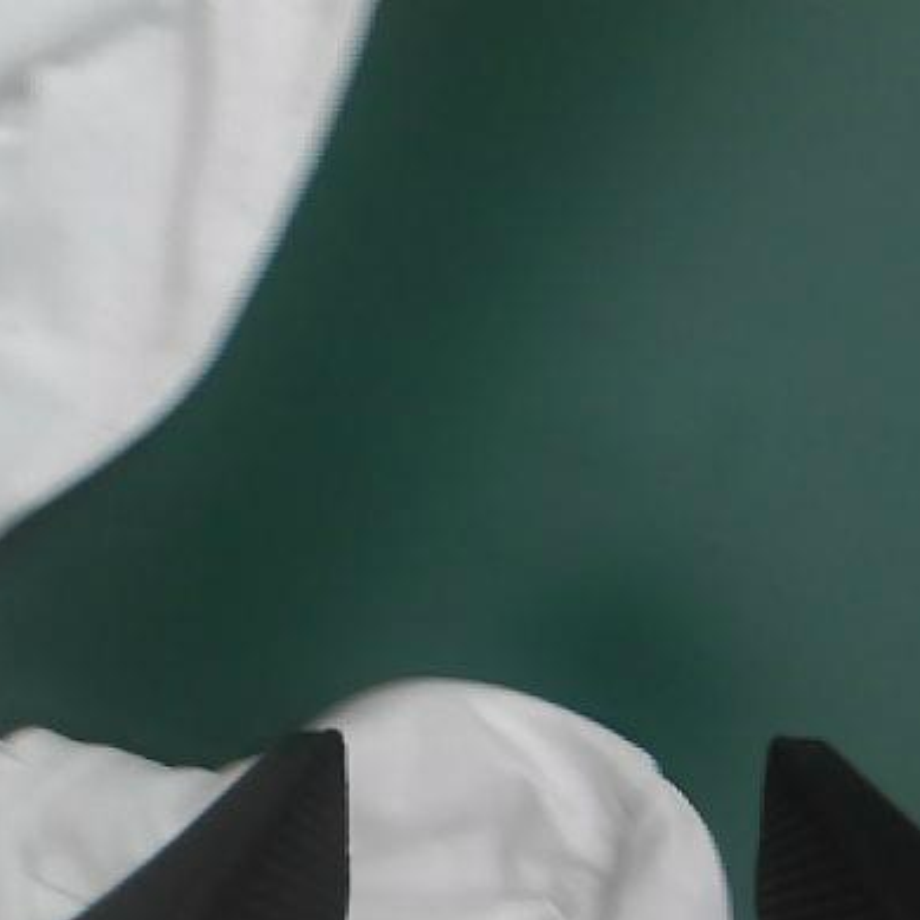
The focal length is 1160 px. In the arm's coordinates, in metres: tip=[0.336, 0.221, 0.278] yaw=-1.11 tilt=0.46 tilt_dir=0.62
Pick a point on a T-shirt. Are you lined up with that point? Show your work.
T-shirt: at (48, 284)
Spot straight below the gripper: (596, 700)
Offset right in the image ≈ -0.147 m
Offset up in the image ≈ 0.108 m
Image right, in the arm's axes = (cos(yaw), sin(yaw)) = (cos(-1.11), sin(-1.11)) = (0.445, -0.896)
Image up, in the arm's axes = (-sin(yaw), cos(yaw)) = (0.896, 0.445)
Move = offset right · image right + offset up · image up = -0.147 · (0.445, -0.896) + 0.108 · (0.896, 0.445) = (0.031, 0.180) m
New position = tip + move = (0.336, 0.221) + (0.031, 0.180) = (0.367, 0.401) m
Length of the move = √(0.031² + 0.180²) = 0.183 m
Lined up (within 0.02 m)? 0.183 ≥ 0.02, so no
